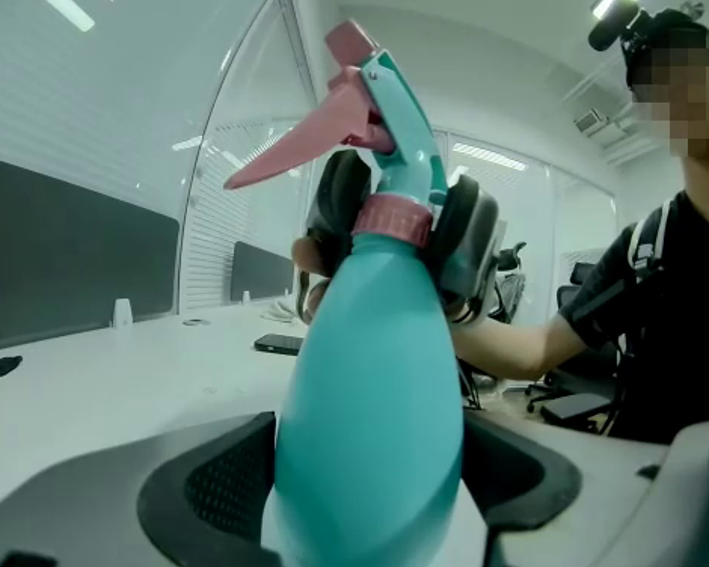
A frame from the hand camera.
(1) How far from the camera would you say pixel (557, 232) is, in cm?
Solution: About 186.9cm from the camera.
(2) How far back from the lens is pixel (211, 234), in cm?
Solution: Estimated at 70.3cm.
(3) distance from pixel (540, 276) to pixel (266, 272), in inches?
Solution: The distance is about 96.5in.
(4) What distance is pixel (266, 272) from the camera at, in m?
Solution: Roughly 1.144m from the viewpoint.
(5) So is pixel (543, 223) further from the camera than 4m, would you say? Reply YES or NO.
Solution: NO
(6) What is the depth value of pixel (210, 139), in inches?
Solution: It's about 23.9in away.
